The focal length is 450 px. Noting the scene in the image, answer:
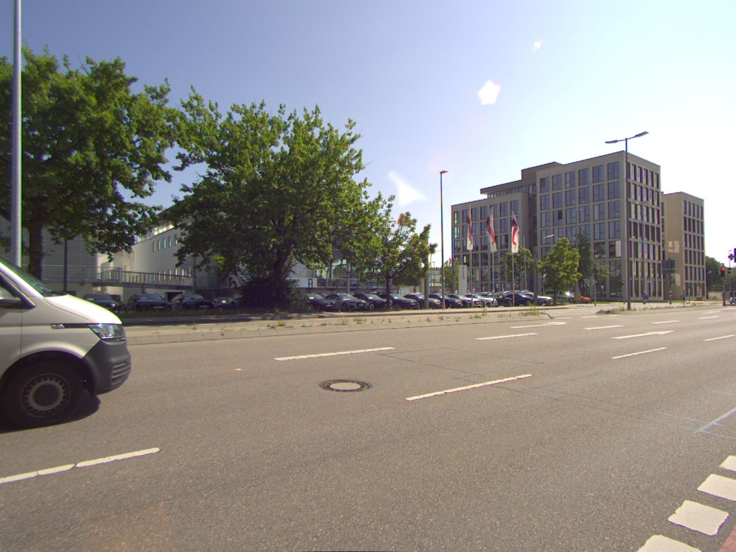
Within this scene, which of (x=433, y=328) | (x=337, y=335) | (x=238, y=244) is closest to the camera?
(x=337, y=335)

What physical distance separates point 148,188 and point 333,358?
1714 cm

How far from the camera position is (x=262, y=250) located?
24257 mm

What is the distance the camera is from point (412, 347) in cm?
991

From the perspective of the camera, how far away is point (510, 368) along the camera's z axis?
25.7 ft

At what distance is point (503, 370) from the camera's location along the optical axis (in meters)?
7.69

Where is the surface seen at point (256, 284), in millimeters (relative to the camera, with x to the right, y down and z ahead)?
(-6872, 522, 27586)

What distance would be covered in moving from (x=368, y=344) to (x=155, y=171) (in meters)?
15.6

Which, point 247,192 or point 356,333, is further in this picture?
point 247,192

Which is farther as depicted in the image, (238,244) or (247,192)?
(247,192)

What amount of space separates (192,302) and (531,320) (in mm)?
19166

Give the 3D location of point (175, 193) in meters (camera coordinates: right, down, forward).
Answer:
(-10.24, -4.23, 23.77)

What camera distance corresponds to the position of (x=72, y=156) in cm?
1539

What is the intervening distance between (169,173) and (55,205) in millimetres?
4944

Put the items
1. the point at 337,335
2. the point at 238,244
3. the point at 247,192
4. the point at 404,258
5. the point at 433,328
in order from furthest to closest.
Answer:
the point at 404,258 > the point at 247,192 > the point at 238,244 > the point at 433,328 > the point at 337,335

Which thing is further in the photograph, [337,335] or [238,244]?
[238,244]

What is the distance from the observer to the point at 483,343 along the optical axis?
35.2 ft

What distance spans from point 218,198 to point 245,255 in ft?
21.2

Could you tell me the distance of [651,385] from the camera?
269 inches

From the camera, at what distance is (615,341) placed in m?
11.8

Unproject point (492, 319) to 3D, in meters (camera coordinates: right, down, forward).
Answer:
(4.85, 1.60, 17.83)

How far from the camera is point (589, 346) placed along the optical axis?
10618 mm

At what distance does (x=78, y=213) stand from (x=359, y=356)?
691 inches
